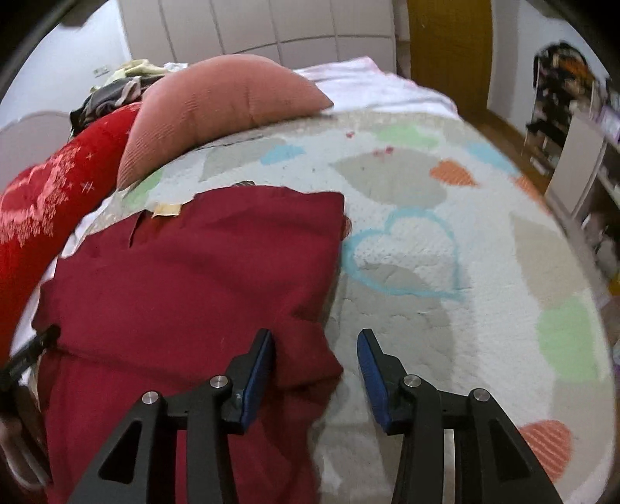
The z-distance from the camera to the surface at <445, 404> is 2.5in.
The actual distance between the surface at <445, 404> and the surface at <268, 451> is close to 3.6in.
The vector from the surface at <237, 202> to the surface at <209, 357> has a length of 5.9in.
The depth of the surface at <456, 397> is 2.6in.
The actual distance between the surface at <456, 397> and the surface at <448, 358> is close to 2.6in.
